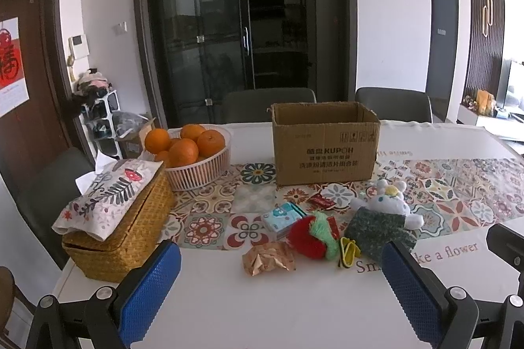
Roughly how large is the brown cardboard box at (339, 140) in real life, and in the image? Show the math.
Actual size ≈ 22.7 cm
Edges: (273, 144), (378, 138)
Size in pixels = √((378 − 273)² + (144 − 138)²) = 105 px
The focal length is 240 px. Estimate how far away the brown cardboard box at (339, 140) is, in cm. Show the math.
Depth = focal length × actual size ÷ size in pixels = 240 × 22.7 ÷ 105 = 51.9 cm
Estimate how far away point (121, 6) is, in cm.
120.1
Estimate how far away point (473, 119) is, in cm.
207.4
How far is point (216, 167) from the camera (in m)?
0.58
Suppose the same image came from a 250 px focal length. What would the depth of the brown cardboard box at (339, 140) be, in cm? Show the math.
Depth = focal length × actual size ÷ size in pixels = 250 × 22.7 ÷ 105 = 54.0 cm
